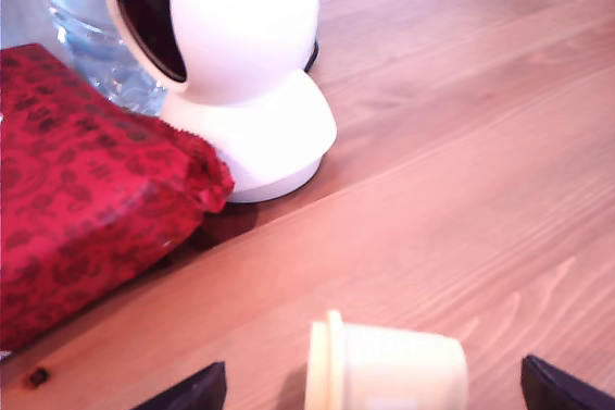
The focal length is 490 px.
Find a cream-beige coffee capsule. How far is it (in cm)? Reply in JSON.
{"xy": [384, 380], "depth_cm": 12.8}
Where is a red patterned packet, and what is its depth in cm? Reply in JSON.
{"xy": [87, 185], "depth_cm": 16.8}
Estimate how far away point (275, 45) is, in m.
0.184
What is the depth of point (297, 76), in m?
0.212
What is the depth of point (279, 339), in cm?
17.3
